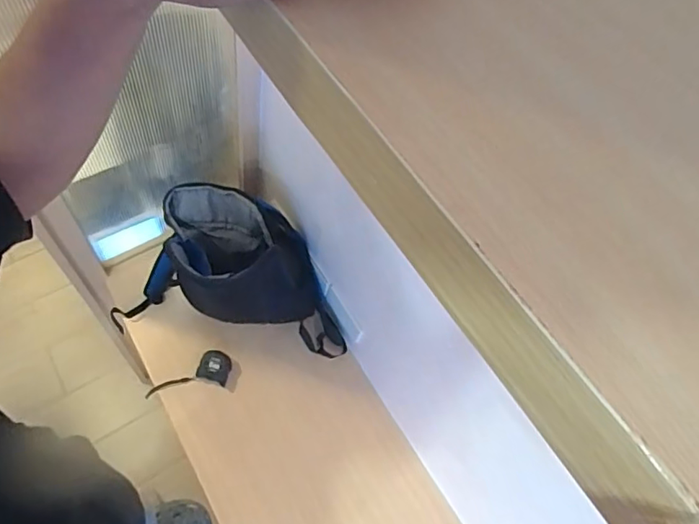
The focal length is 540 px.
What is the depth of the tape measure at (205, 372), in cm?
119.6
